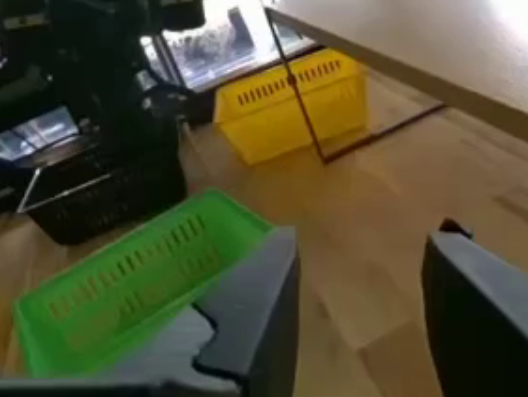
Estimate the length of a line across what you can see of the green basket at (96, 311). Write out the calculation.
Physical span ≈ 15.5 cm
Edges: (24, 354), (258, 217)
Apparent span = sqrt((258 - 24)^2 + (354 - 217)^2) = 271 px
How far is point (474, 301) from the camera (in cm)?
8.0
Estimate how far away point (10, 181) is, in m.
0.706
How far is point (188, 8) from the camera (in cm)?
56.0
